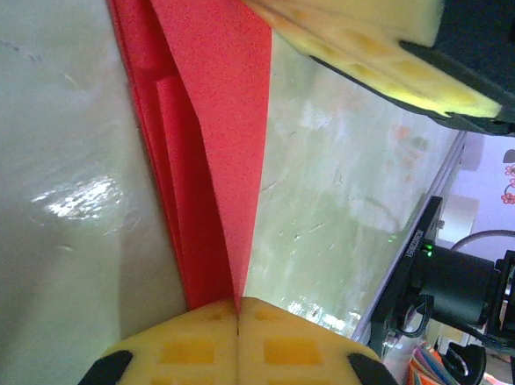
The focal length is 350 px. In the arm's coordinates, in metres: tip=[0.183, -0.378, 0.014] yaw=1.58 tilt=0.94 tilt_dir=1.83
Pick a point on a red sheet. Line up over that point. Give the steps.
Red sheet: pixel (195, 49)
Spot straight below the gripper: (237, 295)
Error right in the image ≈ -0.015 m
Error up in the image ≈ 0.062 m
Image right, in the arm's axes = (cos(yaw), sin(yaw)) = (cos(1.58), sin(1.58)) = (-0.009, 1.000)
Image up, in the arm's axes = (-sin(yaw), cos(yaw)) = (-1.000, -0.009)
Move = error right × image right + error up × image up = -0.015 × (-0.009, 1.000) + 0.062 × (-1.000, -0.009) = (-0.062, -0.016) m
Goal = tip + move = (0.183, -0.378) + (-0.062, -0.016) = (0.121, -0.394) m
Distance to move = √((-0.062)² + (-0.016)²) = 0.064 m
Lined up already (within 0.02 m)? 0.064 ≥ 0.02, so no
